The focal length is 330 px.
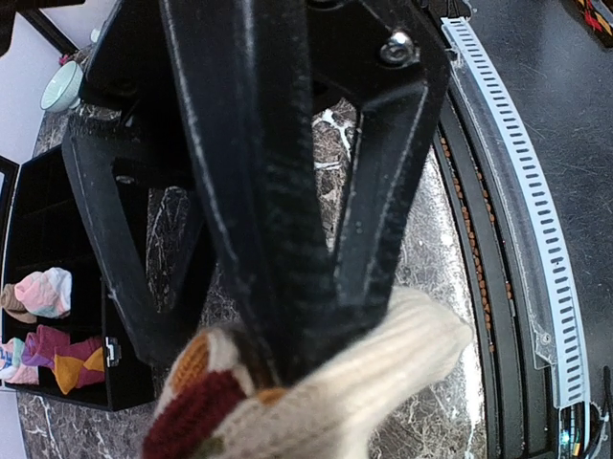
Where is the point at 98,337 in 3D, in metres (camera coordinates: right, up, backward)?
(-0.239, -0.127, -0.328)

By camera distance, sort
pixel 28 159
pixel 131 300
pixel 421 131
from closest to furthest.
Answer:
pixel 421 131
pixel 131 300
pixel 28 159

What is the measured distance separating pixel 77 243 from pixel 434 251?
0.425m

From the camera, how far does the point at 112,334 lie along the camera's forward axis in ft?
0.958

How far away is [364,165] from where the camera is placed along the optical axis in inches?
2.53

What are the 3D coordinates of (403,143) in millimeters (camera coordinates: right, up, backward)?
(20, 17, -60)

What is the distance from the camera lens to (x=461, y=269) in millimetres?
302

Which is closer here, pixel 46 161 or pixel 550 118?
pixel 550 118

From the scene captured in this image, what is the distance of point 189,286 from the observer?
3.92 inches

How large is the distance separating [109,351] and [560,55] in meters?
0.696

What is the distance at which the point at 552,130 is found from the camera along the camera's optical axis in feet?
1.018

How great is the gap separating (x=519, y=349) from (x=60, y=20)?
1.112 meters

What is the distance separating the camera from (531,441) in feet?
0.163

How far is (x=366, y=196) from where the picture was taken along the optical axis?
2.38 inches

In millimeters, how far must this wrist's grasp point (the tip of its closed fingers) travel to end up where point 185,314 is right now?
47

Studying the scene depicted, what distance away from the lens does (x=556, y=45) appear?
33.6 centimetres

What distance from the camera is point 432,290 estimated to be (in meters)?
0.304

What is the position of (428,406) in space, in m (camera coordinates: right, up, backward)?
(0.127, -0.172, -0.273)

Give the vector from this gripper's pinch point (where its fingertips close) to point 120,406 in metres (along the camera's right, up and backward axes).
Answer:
(-0.187, -0.128, -0.180)

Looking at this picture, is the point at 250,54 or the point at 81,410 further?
the point at 81,410

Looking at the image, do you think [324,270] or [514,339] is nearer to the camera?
[324,270]

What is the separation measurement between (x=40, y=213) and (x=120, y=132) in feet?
1.430

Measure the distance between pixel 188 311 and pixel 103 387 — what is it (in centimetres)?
32.7

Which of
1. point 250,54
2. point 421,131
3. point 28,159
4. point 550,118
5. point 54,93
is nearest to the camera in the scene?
point 250,54

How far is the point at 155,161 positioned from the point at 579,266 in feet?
1.298

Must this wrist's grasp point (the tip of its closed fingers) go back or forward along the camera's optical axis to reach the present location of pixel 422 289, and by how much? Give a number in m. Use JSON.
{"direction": "forward", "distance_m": 0.214}

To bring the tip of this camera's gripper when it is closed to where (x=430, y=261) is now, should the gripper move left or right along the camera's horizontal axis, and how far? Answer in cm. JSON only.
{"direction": "right", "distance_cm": 13.0}
